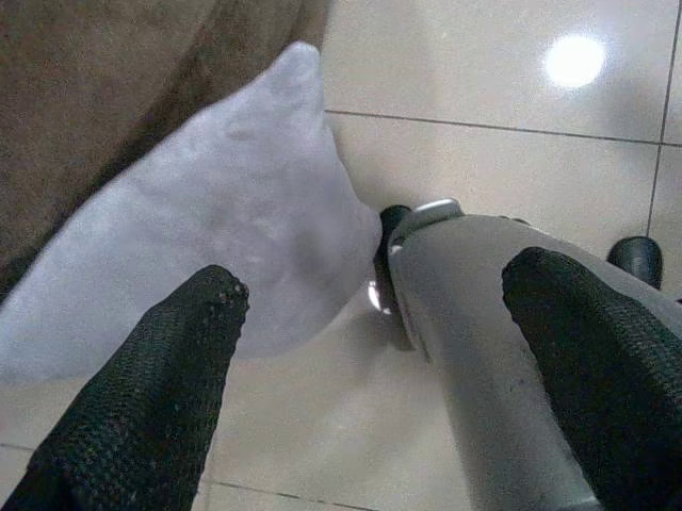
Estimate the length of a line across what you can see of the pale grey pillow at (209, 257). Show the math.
Physical size ≈ 25.1 cm
Opposite edges: (41, 380), (341, 161)
Size in pixels = √((341 - 41)² + (380 - 161)²) = 371 px
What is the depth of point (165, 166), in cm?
25.6
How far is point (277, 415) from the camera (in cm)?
65.4
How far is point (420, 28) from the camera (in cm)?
61.6
